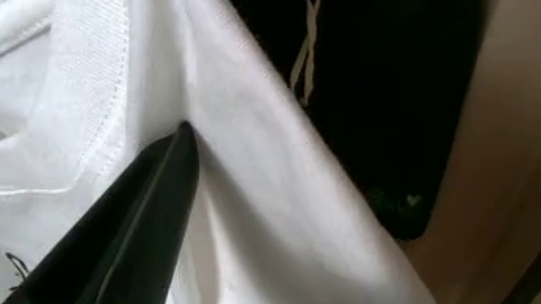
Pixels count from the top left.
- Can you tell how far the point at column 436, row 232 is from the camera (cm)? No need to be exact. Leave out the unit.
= 85
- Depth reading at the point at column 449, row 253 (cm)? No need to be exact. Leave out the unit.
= 85
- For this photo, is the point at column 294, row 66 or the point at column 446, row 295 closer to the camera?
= point at column 294, row 66
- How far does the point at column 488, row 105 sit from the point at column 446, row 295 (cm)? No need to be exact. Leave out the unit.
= 44
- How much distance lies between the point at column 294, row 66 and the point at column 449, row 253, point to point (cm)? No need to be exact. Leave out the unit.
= 46
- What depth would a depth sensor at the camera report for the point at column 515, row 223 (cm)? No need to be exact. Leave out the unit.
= 68
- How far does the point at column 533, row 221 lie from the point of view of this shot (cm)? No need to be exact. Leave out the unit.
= 65
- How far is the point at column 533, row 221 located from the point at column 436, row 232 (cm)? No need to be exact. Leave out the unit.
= 22
